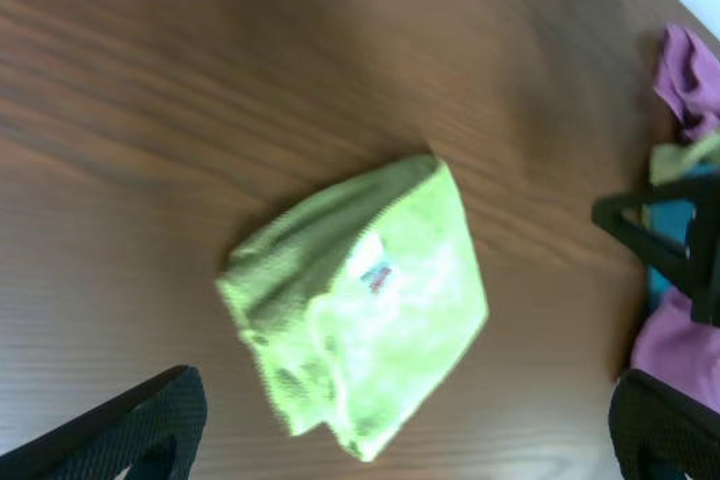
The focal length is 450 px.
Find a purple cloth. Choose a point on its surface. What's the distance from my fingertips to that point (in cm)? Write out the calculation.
Where the fingertips would meet: at (399, 391), depth ≈ 9.5 cm
Purple cloth: at (694, 87), depth ≈ 51.7 cm
Ahead = object depth - fingertip depth = 51.7 - 9.5 = 42.2 cm
Right of the fingertips ≈ 34.2 cm
Down from the fingertips ≈ -20.6 cm
Distance = √(ahead² + right² + down²) = √(42.2² + 34.2² + (-20.6)²) = 58.1 cm
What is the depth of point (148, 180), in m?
0.216
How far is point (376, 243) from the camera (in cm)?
24.8
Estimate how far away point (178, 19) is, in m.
0.223
